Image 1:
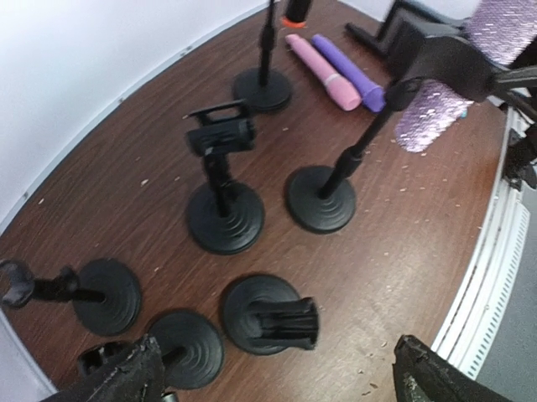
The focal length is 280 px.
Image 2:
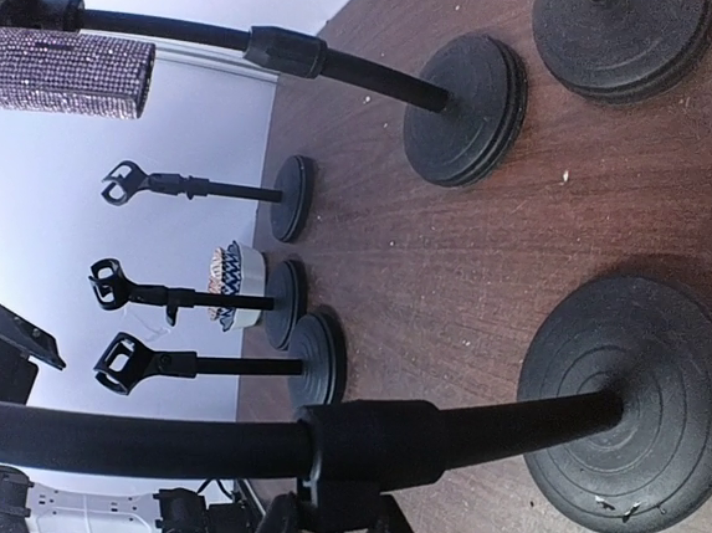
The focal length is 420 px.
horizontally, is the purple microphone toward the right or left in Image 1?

right

